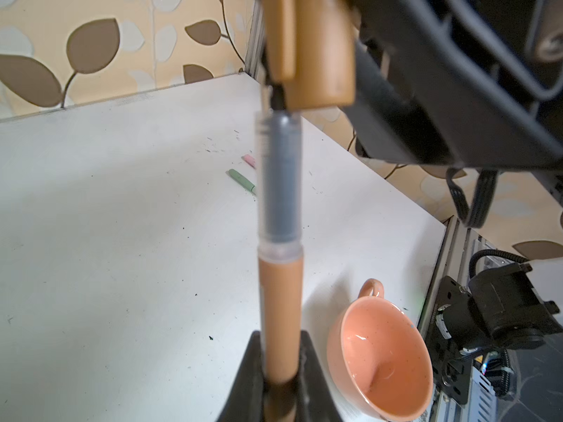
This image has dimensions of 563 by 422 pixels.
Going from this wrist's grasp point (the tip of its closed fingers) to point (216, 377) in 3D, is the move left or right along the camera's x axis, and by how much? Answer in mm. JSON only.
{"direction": "left", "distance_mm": 74}

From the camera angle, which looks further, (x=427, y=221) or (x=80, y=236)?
(x=427, y=221)

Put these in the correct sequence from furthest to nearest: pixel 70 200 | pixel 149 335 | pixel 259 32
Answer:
pixel 259 32 > pixel 70 200 > pixel 149 335

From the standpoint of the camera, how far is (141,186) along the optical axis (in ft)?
1.280

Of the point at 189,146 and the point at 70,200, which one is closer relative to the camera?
the point at 70,200

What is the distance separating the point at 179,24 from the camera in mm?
538

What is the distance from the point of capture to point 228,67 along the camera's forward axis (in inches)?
28.16

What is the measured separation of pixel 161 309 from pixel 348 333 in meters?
0.252

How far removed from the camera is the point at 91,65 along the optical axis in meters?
0.458

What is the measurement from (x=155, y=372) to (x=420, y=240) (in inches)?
20.67

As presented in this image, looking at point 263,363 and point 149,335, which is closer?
point 263,363

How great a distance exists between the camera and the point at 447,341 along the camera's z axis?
372mm

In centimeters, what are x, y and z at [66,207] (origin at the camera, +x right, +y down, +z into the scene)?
(-30.7, -0.5, 33.4)

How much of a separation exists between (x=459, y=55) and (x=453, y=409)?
44.8cm

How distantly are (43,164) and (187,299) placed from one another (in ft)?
1.005

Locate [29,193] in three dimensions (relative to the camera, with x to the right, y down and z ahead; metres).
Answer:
(-0.356, -0.023, 0.330)

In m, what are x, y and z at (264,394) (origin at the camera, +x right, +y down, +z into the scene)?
(-0.005, 0.053, 0.073)

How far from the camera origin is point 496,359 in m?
0.392

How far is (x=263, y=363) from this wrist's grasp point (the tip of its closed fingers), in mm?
27

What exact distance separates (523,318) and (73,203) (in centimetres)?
61.2

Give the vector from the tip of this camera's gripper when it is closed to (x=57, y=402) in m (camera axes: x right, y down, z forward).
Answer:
(-0.214, 0.121, 0.131)

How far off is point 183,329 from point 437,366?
1.180 feet

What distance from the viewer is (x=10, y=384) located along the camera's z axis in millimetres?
222

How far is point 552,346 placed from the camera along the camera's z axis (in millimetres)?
442

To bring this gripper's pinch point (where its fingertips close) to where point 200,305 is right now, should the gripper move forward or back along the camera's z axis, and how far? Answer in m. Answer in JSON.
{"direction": "forward", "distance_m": 0.217}

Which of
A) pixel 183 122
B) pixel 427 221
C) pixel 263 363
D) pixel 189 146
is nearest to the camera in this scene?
pixel 263 363

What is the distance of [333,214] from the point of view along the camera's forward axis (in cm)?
48.3
